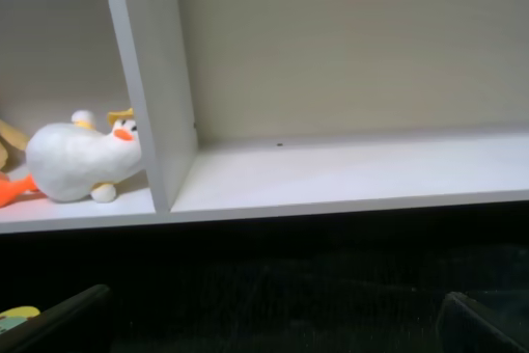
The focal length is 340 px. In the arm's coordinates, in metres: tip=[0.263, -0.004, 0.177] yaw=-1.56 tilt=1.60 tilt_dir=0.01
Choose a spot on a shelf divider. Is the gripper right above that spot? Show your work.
Shelf divider: at (155, 104)
Where the gripper would land: below the picture
Error right in the picture ≈ -0.110 m
Error up in the picture ≈ 0.217 m
Picture right, in the arm's axes = (cos(yaw), sin(yaw)) = (cos(-1.56), sin(-1.56)) = (0.011, -1.000)
Picture up, in the arm's axes = (-sin(yaw), cos(yaw)) = (1.000, 0.011)
Move = error right × picture right + error up × picture up = -0.110 × (0.011, -1.000) + 0.217 × (1.000, 0.011) = (0.216, 0.112) m
New position = tip + move = (0.263, -0.004) + (0.216, 0.112) = (0.479, 0.108) m
Length of the move = √(0.216² + 0.112²) = 0.243 m
Lined up (within 0.02 m)? 0.243 ≥ 0.02, so no
